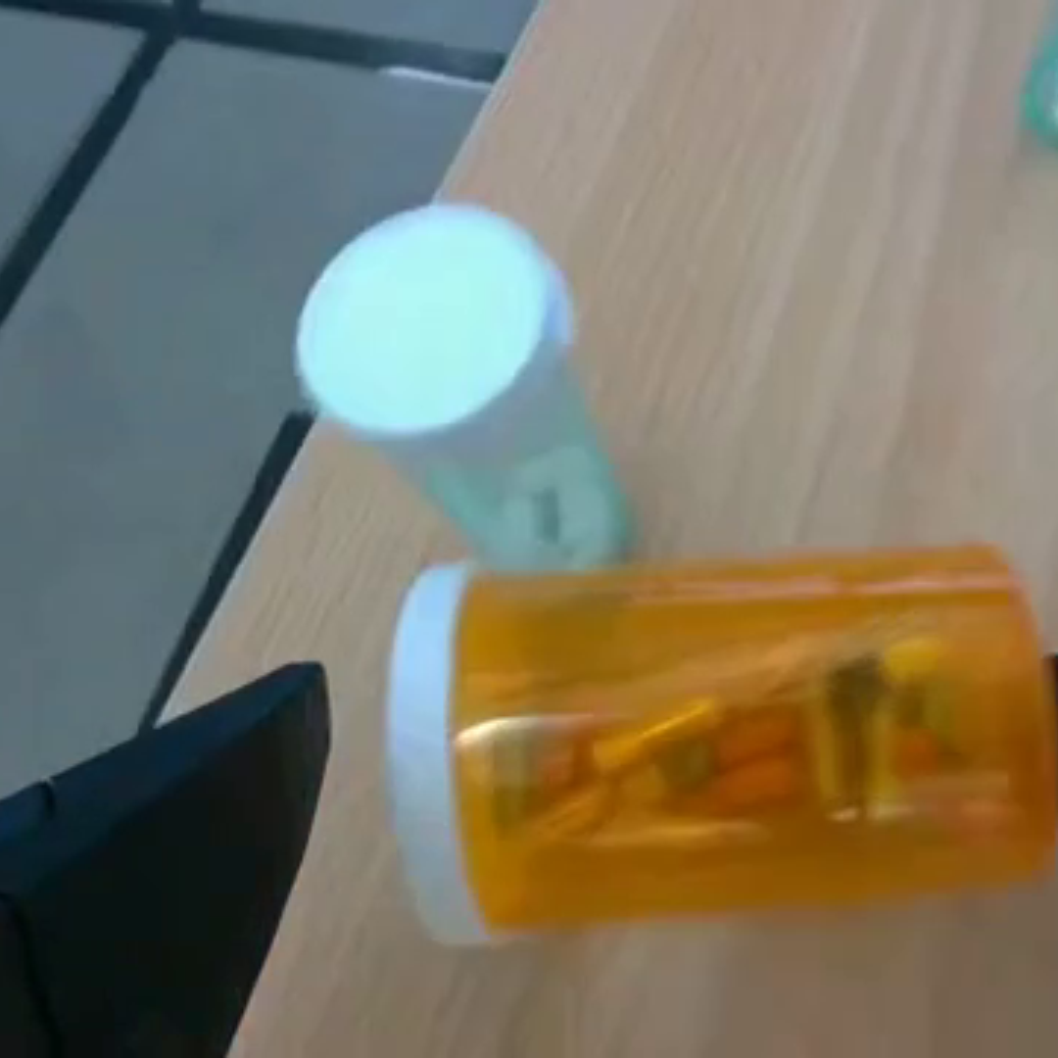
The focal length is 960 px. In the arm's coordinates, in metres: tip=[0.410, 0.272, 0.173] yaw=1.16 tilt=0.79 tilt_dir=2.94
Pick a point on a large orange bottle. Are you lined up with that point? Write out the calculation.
Large orange bottle: at (733, 736)
Spot straight below the gripper: (682, 704)
Error right in the picture: about 0.006 m
Error up in the picture: about -0.006 m
Picture right, in the arm's axes = (cos(yaw), sin(yaw)) = (cos(1.16), sin(1.16)) = (0.399, 0.917)
Picture up, in the arm's axes = (-sin(yaw), cos(yaw)) = (-0.917, 0.399)
Move = error right * picture right + error up * picture up = 0.006 * (0.399, 0.917) + (-0.006) * (-0.917, 0.399) = (0.008, 0.003) m
Goal = tip + move = (0.410, 0.272) + (0.008, 0.003) = (0.418, 0.275) m
Length of the move = sqrt(0.008^2 + 0.003^2) = 0.009 m
Lined up (within 0.02 m)? 0.009 < 0.02, so yes
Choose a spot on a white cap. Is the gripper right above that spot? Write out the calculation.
White cap: at (424, 809)
Spot straight below the gripper: (682, 704)
Error right in the picture: about -0.026 m
Error up in the picture: about -0.013 m
Picture right, in the arm's axes = (cos(yaw), sin(yaw)) = (cos(1.16), sin(1.16)) = (0.399, 0.917)
Picture up, in the arm's axes = (-sin(yaw), cos(yaw)) = (-0.917, 0.399)
Move = error right * picture right + error up * picture up = -0.026 * (0.399, 0.917) + (-0.013) * (-0.917, 0.399) = (0.002, -0.029) m
Goal = tip + move = (0.410, 0.272) + (0.002, -0.029) = (0.412, 0.243) m
Length of the move = sqrt(0.002^2 + (-0.029)^2) = 0.029 m
Lined up (within 0.02 m)? 0.029 >= 0.02, so no
